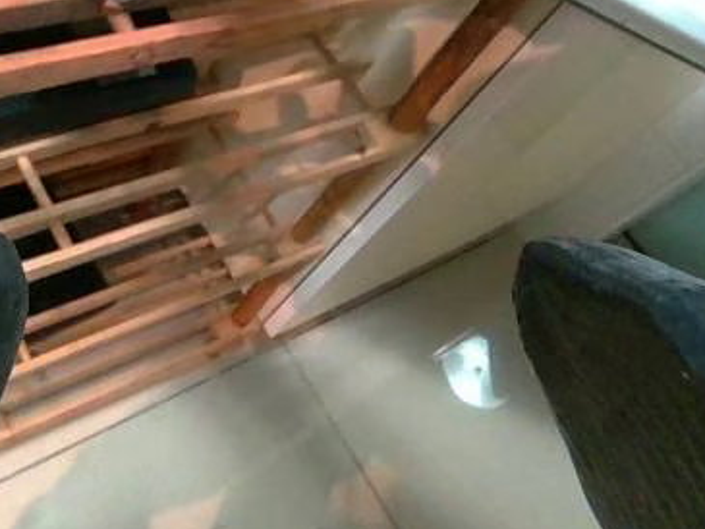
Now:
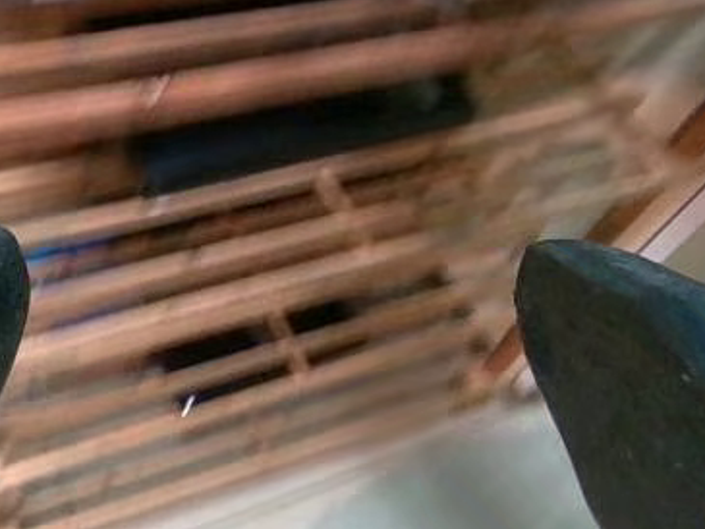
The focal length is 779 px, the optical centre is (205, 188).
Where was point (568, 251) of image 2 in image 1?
on the gripper
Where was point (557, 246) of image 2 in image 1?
on the gripper
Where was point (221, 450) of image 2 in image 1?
out of view
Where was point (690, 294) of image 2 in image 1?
on the gripper
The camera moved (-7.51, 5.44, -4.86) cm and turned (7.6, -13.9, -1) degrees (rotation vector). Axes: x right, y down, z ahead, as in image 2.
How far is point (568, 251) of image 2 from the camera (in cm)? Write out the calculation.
Same point in image 1: it moves with the camera, so can't triangulate
Estimated depth ≈ 9.1 cm
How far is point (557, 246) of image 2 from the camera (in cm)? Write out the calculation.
Same point in image 1: it moves with the camera, so can't triangulate
Estimated depth ≈ 9.3 cm
